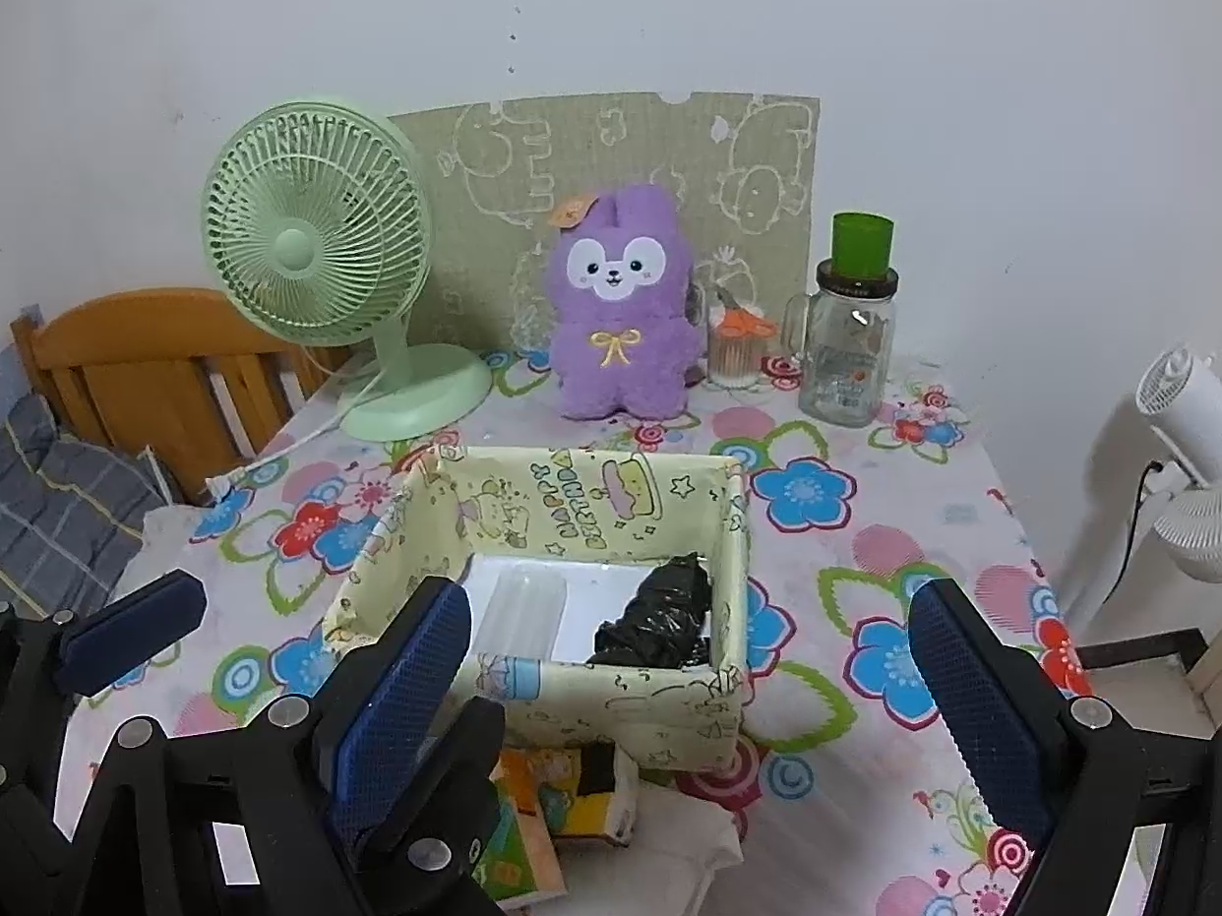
Input: Suppose the picture is drawn on a screen starting at its top row. Which shows up first, the purple plush located at (624,343) or the green fan located at (312,201)?
Output: The green fan
Input: For someone standing in front of the camera and facing it, is the green fan located at (312,201) to their left or right?
Output: Right
Input: Suppose the purple plush located at (624,343) and the green fan located at (312,201) swapped spots. In the image, which side of the purple plush located at (624,343) would the green fan located at (312,201) then be on: right or left?
Output: Right
Input: Sorting by position in the frame with the highest in the image listed first, which of the purple plush located at (624,343) or the green fan located at (312,201) comes first?
Output: The green fan
